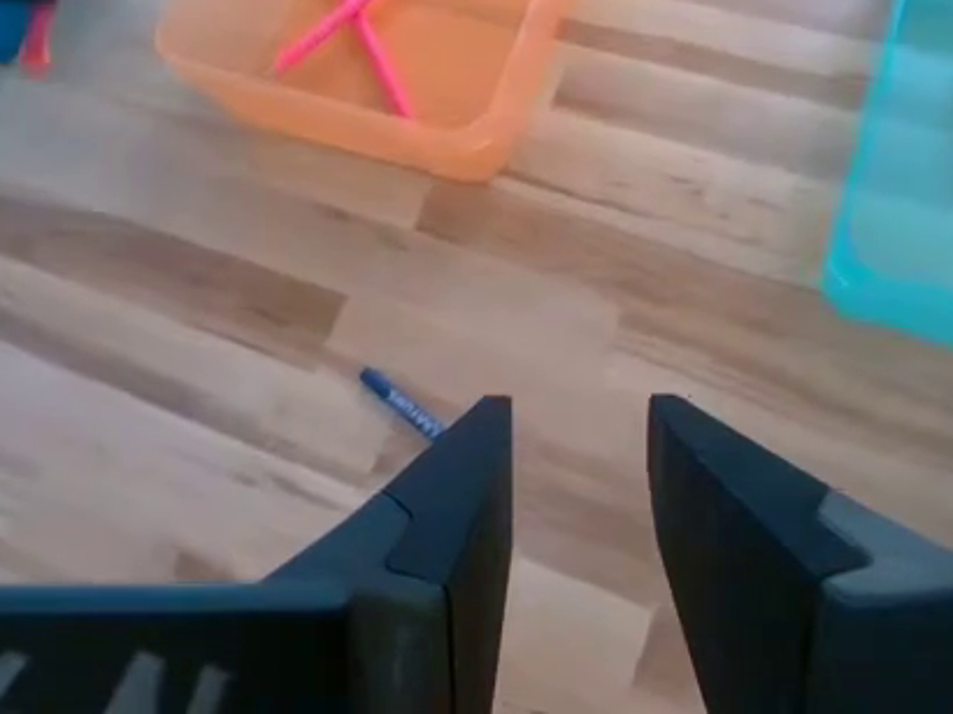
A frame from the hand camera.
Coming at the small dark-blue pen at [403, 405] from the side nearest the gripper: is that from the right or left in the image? right
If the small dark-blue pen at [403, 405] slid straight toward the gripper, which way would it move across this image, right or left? right
